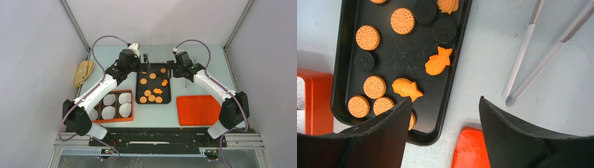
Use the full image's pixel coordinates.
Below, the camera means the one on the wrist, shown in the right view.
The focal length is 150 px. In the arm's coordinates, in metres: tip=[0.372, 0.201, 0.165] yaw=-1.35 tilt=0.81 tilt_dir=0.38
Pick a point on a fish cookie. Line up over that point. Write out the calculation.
Fish cookie: pixel (439, 61)
Where the gripper would land: (457, 85)
Gap right in the image ≈ -0.034 m
Gap up in the image ≈ 0.044 m
Image right, in the arm's axes = (cos(yaw), sin(yaw)) = (cos(-1.35), sin(-1.35)) = (0.219, -0.976)
Image up, in the arm's axes = (-sin(yaw), cos(yaw)) = (0.976, 0.219)
Move = gap right × image right + gap up × image up = -0.034 × (0.219, -0.976) + 0.044 × (0.976, 0.219) = (0.035, 0.043) m
New position = tip + move = (0.372, 0.201) + (0.035, 0.043) = (0.407, 0.244) m
Length of the move = √(0.035² + 0.043²) = 0.055 m
Already lined up (within 0.02 m)? 0.055 ≥ 0.02, so no
